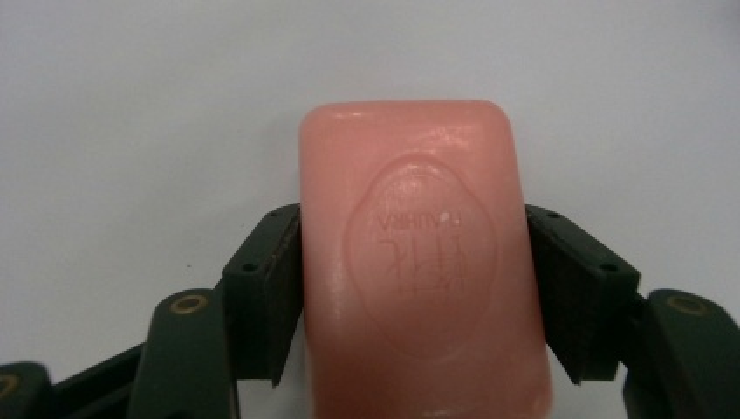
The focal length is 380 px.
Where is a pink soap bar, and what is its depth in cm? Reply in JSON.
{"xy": [424, 337], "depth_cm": 7.4}
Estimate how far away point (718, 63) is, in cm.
12.7
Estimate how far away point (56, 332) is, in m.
0.102
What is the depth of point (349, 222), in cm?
7.8
